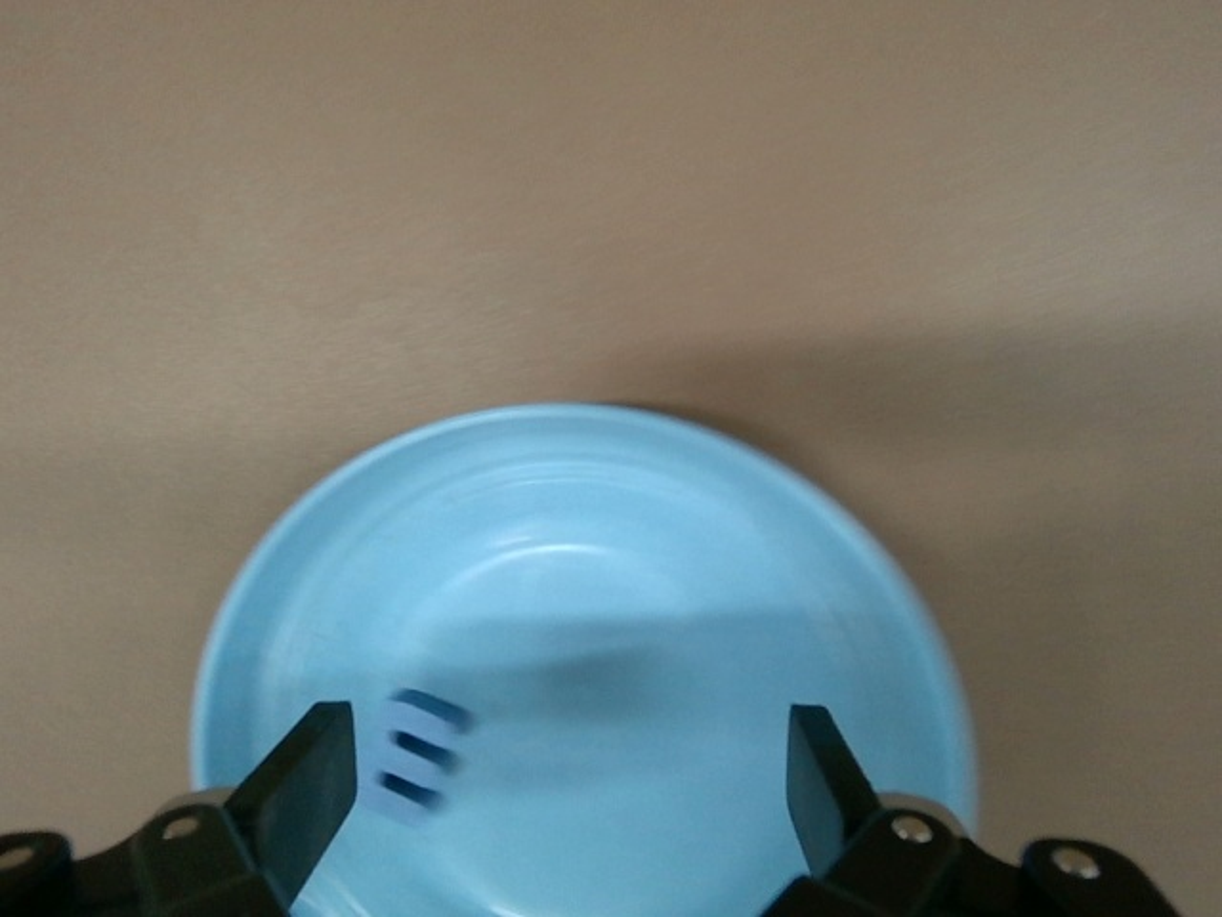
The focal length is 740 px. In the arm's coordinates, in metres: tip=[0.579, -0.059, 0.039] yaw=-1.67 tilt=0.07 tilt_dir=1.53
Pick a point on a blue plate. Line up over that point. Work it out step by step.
Blue plate: pixel (573, 574)
Where the gripper would land: (591, 676)
Gap right in the picture ≈ -0.004 m
Gap up in the picture ≈ 0.029 m
Picture right, in the arm's axes = (cos(yaw), sin(yaw)) = (cos(-1.67), sin(-1.67)) = (-0.099, -0.995)
Picture up, in the arm's axes = (-sin(yaw), cos(yaw)) = (0.995, -0.099)
Move = gap right · picture right + gap up · picture up = -0.004 · (-0.099, -0.995) + 0.029 · (0.995, -0.099) = (0.029, 0.001) m
Goal = tip + move = (0.579, -0.059) + (0.029, 0.001) = (0.608, -0.058) m
Distance to move = √(0.029² + 0.001²) = 0.029 m
Lined up already (within 0.02 m)? 0.029 ≥ 0.02, so no
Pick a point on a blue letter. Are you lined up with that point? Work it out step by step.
Blue letter: pixel (421, 749)
Where the gripper would land: (591, 676)
Gap right in the picture ≈ -0.048 m
Gap up in the picture ≈ -0.021 m
Picture right, in the arm's axes = (cos(yaw), sin(yaw)) = (cos(-1.67), sin(-1.67)) = (-0.099, -0.995)
Picture up, in the arm's axes = (-sin(yaw), cos(yaw)) = (0.995, -0.099)
Move = gap right · picture right + gap up · picture up = -0.048 · (-0.099, -0.995) + (-0.021) · (0.995, -0.099) = (-0.016, 0.050) m
Goal = tip + move = (0.579, -0.059) + (-0.016, 0.050) = (0.563, -0.009) m
Distance to move = √((-0.016)² + 0.050²) = 0.052 m
Lined up (within 0.02 m)? 0.052 ≥ 0.02, so no
